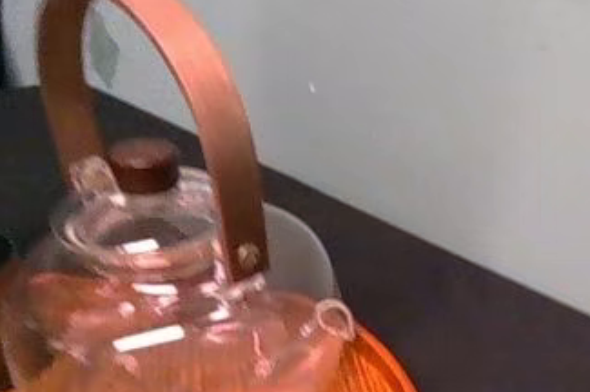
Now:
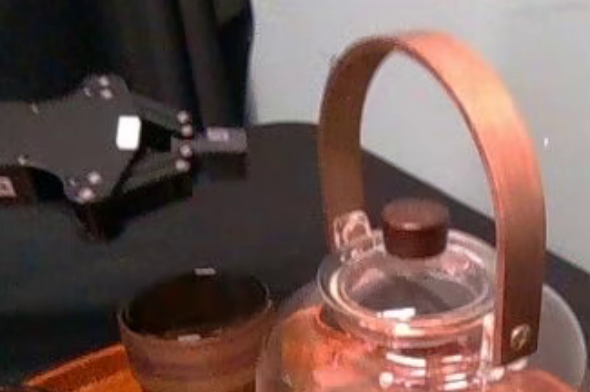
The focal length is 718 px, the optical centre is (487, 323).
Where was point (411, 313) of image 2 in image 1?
[152, 245]
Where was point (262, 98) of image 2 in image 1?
[19, 59]
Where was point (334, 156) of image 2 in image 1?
[61, 102]
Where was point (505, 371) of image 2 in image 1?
[243, 289]
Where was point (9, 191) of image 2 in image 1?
out of view
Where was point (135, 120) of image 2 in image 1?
out of view
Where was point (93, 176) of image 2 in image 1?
out of view
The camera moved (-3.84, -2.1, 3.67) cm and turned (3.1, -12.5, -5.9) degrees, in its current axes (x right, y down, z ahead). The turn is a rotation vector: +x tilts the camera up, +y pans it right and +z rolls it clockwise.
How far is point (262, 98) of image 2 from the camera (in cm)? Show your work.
Match in image 1: (19, 59)
Lens distortion: too large to triangulate
Depth by eye: about 100.5 cm
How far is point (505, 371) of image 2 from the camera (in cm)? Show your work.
Match in image 1: (243, 289)
Lens distortion: small
Corrected for the turn = (243, 289) rotated by (-3.1, 12.5, 5.9) degrees = (411, 313)
Disparity in x = 411 - 505 = -94 px
Pixels from centre = 411 - 487 = -76 px
Depth = (focal length * move right - pixels from centre * move ahead) / disparity = (718 * (-3.84) - (-76) * 3.67) / (-94) = (-2757.12 - (-278.92)) / (-94) = -2478.2 / (-94) = 26.4 cm
